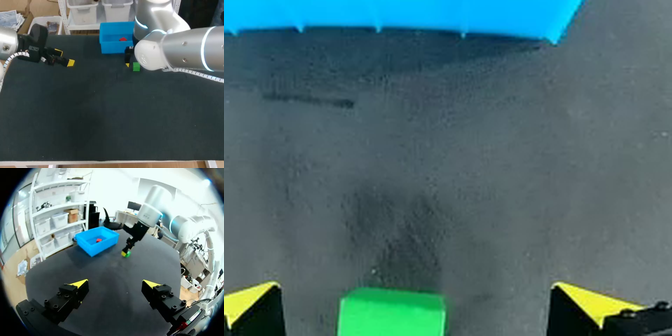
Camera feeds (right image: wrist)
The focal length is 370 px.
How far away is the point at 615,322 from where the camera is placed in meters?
0.074

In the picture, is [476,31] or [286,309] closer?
[286,309]

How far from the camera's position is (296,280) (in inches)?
4.68

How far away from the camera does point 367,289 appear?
11.2cm

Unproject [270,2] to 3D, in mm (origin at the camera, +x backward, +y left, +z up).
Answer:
(-117, 66, 62)

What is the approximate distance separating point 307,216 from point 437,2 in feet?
0.290

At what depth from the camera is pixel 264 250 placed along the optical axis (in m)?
0.120

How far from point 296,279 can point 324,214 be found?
0.026 m

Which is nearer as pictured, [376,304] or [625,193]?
[376,304]

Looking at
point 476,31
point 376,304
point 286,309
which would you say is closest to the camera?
point 376,304

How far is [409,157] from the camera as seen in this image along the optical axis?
0.419ft

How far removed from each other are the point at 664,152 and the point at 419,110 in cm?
9.8

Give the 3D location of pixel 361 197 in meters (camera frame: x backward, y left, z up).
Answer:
(-0.125, 0.030, -0.010)

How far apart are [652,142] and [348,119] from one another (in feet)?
0.385

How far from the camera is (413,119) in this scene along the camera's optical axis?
13.0 cm

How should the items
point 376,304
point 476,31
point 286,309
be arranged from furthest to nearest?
point 476,31
point 286,309
point 376,304

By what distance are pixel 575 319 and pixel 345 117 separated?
0.102 meters

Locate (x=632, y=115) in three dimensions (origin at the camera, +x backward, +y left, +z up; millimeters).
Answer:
(-132, -73, 20)

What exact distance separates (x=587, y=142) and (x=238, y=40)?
0.150 m

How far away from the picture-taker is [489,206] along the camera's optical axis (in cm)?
12.5

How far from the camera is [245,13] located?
12.2 centimetres

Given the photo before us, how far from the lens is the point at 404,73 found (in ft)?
0.438

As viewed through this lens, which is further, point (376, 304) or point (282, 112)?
point (282, 112)
